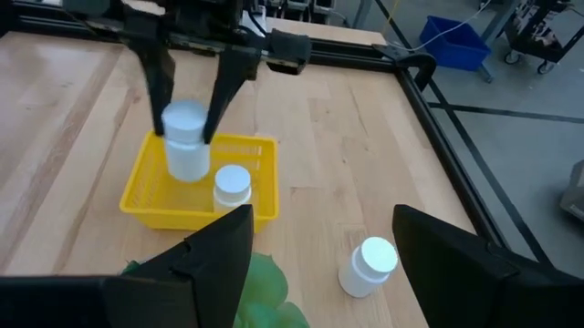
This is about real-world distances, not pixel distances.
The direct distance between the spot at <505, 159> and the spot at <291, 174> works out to 1964 mm.
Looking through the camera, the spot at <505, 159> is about 1846 mm away.
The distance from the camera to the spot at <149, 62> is 225 mm.
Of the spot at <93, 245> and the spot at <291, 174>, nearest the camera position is the spot at <93, 245>.
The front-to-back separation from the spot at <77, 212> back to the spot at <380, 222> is 63 mm.
